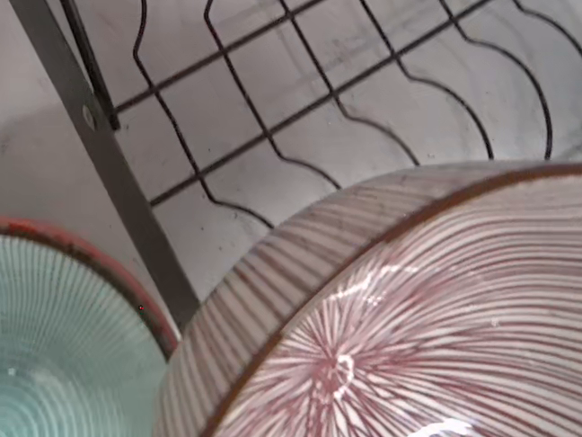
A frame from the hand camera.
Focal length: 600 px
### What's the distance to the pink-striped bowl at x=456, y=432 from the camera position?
Roughly 15.8 cm.

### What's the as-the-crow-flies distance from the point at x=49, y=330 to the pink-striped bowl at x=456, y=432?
Roughly 11.0 cm.

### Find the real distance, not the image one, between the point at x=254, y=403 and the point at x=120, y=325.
Roughly 4.7 cm.

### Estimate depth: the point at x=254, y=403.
Roughly 13.7 cm.

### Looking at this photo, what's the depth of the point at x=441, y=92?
Roughly 30.4 cm.

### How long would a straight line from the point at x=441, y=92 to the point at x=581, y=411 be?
Roughly 17.9 cm.

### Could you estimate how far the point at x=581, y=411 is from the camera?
Roughly 15.1 cm.

